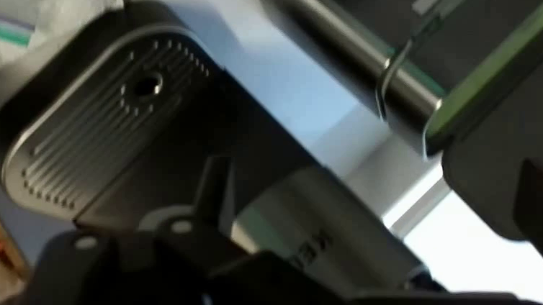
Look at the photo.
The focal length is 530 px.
depth of pixel (189,180)
Measure in centimeters. Round it. Number only.
48
Of pixel (290,137) and pixel (82,52), which lies nearer to the camera?
pixel (82,52)
Could you figure out which of pixel (152,93) and pixel (12,12) is farther away?
pixel (152,93)
Quick one: depth of pixel (395,214) in centimeters? Round it. Number only.
109
